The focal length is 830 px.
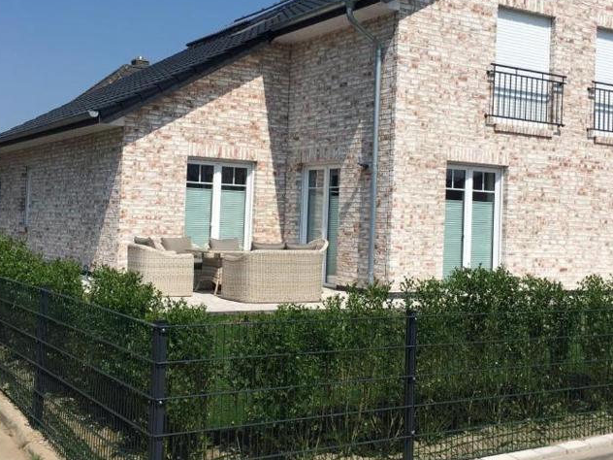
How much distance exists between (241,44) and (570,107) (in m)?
5.99

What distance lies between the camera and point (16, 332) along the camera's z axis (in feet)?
23.3

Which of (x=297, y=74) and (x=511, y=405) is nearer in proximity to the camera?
(x=511, y=405)

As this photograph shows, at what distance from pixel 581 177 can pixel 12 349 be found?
35.5 ft

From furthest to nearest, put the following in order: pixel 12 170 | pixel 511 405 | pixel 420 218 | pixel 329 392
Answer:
pixel 12 170
pixel 420 218
pixel 511 405
pixel 329 392

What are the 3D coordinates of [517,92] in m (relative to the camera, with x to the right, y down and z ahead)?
(3.65, -2.37, 14.27)

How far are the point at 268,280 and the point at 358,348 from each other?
6.61 m

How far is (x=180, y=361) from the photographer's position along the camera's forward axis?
181 inches

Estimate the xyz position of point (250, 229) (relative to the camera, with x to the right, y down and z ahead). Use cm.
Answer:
(-100, -1, 1491)

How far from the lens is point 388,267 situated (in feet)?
41.7

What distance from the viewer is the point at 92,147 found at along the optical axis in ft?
49.9

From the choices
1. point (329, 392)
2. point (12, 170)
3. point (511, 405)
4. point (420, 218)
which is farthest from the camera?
point (12, 170)

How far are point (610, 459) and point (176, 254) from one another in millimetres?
7659

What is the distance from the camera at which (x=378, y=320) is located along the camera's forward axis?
5.52 m

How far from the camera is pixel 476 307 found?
625 cm

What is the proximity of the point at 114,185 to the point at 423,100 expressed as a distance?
5.33 metres

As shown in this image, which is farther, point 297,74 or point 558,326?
point 297,74

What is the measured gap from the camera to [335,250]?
14.2 m

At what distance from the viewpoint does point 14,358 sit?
23.8 feet

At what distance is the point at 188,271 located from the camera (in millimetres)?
12369

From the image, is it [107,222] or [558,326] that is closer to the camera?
[558,326]

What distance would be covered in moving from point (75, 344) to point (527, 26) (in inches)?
441

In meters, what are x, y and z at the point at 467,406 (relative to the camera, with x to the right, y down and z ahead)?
(1.16, 1.26, 6.02)
